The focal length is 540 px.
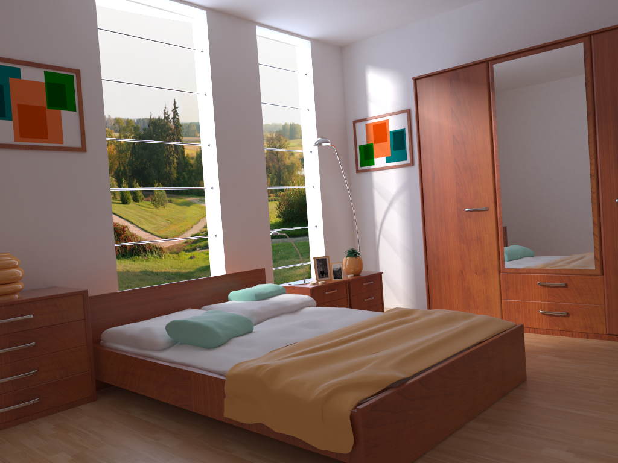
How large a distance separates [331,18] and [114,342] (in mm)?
3130

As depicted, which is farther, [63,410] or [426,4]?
[426,4]

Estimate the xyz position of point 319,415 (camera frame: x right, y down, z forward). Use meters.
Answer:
(0.04, 0.64, 1.87)

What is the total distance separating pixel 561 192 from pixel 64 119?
324 centimetres

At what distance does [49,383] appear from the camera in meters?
2.78

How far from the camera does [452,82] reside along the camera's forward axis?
4.07 meters

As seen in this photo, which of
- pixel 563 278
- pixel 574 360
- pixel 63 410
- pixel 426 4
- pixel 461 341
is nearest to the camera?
pixel 461 341

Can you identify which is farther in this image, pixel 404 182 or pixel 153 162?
pixel 153 162

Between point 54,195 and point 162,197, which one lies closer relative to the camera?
point 54,195

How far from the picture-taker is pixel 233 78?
4287 millimetres

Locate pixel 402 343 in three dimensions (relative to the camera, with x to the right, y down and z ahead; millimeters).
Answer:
(432, 519, 2482)

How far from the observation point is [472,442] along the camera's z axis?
2.12 m

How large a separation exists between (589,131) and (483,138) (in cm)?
71

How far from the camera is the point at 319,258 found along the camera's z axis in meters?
4.18

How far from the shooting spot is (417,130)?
4295mm

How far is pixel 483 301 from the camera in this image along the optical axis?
402cm

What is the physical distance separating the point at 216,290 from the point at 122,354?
1.05 metres

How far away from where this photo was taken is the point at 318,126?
16.5 feet

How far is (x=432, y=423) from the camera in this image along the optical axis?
6.88 feet

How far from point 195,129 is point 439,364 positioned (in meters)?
4.83

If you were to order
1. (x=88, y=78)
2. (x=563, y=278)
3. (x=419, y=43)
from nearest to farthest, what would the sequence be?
(x=88, y=78)
(x=563, y=278)
(x=419, y=43)

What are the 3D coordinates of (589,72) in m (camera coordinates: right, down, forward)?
(1.80, -1.02, 3.44)

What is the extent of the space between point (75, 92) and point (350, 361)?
2.42 metres
